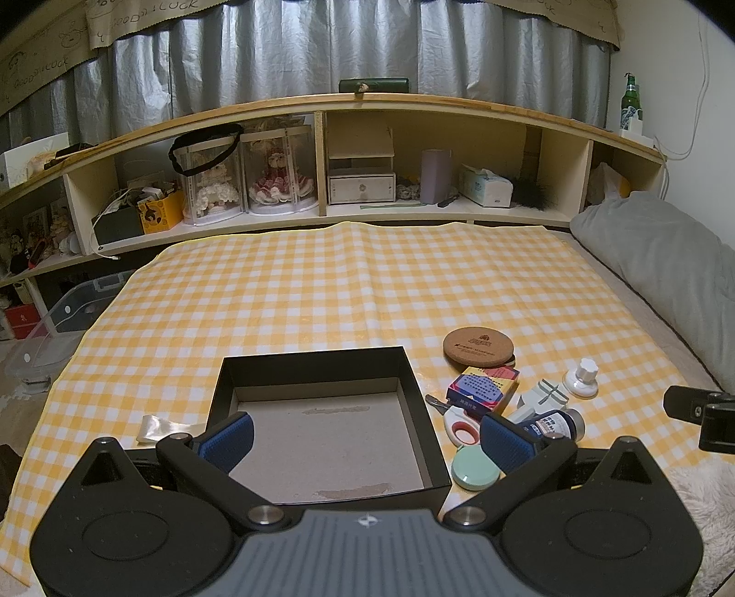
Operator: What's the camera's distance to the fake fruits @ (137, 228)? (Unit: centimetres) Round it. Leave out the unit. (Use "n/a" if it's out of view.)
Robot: n/a
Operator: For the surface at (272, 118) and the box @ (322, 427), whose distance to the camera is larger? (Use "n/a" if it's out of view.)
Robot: surface at (272, 118)
